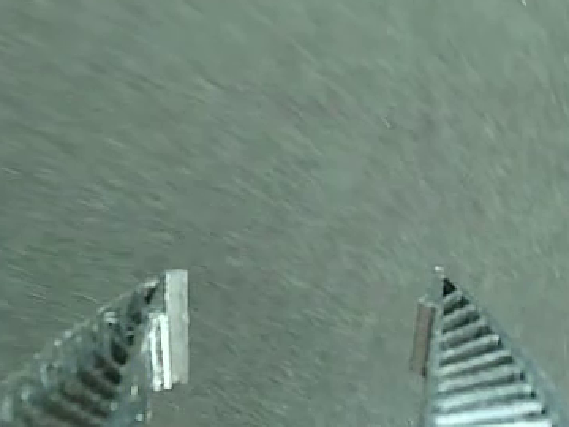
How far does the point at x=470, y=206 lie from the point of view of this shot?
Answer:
around 221 millimeters
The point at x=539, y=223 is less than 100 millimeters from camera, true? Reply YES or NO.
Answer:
NO
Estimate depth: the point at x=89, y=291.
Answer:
around 232 millimeters
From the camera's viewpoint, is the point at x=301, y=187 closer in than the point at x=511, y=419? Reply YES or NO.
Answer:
NO
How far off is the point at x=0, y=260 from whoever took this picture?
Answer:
around 223 millimeters
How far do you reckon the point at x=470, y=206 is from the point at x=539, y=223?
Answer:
around 23 millimeters
